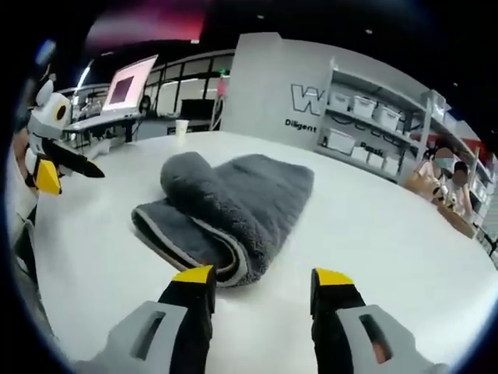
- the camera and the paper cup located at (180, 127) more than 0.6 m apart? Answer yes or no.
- Yes
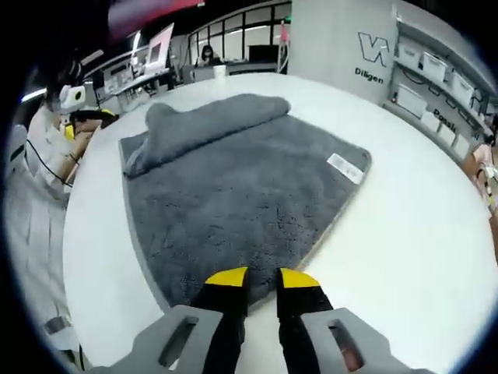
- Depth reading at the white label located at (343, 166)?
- 0.211 m
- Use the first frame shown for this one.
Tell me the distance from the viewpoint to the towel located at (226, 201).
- 0.169 m
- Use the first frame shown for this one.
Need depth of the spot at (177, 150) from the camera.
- 0.506 m
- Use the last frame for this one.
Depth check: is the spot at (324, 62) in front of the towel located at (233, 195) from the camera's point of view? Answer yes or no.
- No
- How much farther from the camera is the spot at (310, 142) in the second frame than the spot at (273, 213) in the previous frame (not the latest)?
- 0.047 m
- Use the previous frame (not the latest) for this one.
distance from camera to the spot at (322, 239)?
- 0.223 m
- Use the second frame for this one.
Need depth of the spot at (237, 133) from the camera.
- 0.269 m
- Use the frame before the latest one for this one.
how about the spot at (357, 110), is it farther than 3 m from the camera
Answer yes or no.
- No
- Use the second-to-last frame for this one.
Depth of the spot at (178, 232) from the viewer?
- 0.156 m
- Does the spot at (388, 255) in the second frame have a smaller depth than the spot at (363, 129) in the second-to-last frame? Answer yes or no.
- Yes
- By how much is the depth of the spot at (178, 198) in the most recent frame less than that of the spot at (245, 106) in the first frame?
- 2.370 m
